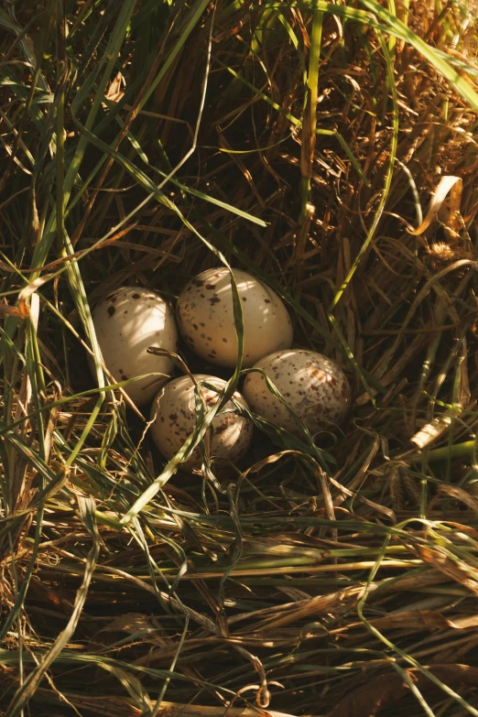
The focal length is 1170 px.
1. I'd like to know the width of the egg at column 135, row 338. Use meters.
Maybe 0.029 m.
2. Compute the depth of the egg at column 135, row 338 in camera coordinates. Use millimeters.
About 435 mm.
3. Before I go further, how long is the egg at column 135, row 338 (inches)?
Best guess, 1.7 in.
